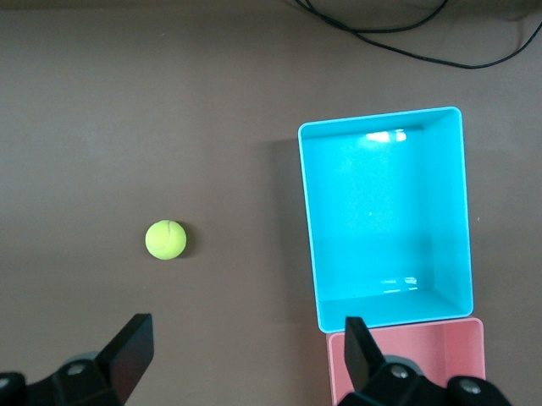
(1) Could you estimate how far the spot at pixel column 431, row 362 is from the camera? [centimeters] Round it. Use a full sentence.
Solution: The depth of the spot at pixel column 431, row 362 is 60 cm.
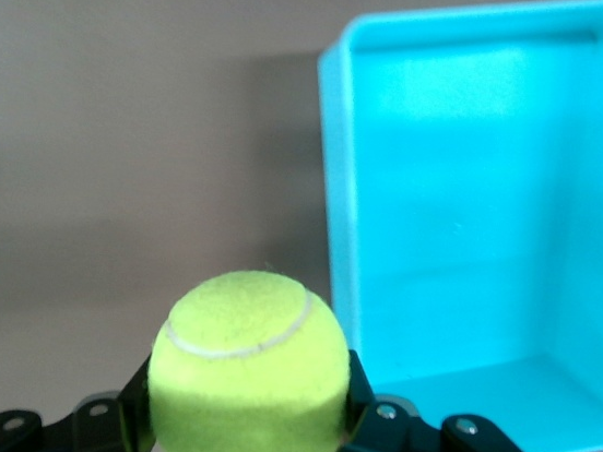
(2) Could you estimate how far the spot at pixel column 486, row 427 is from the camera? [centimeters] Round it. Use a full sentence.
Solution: The depth of the spot at pixel column 486, row 427 is 11 cm.
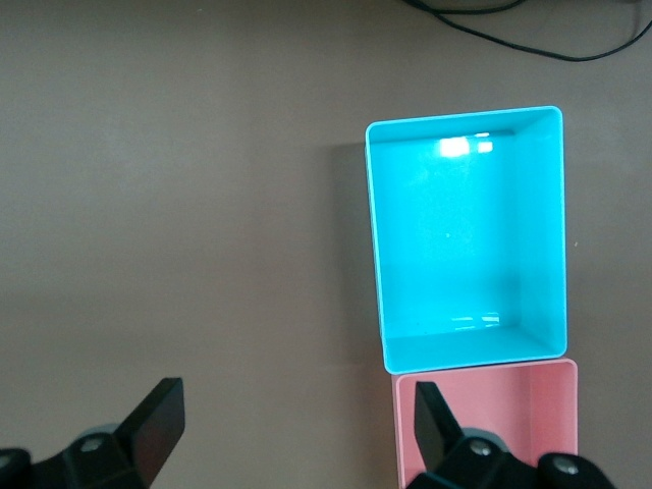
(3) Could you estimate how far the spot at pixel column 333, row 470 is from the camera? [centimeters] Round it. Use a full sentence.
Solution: The depth of the spot at pixel column 333, row 470 is 63 cm.
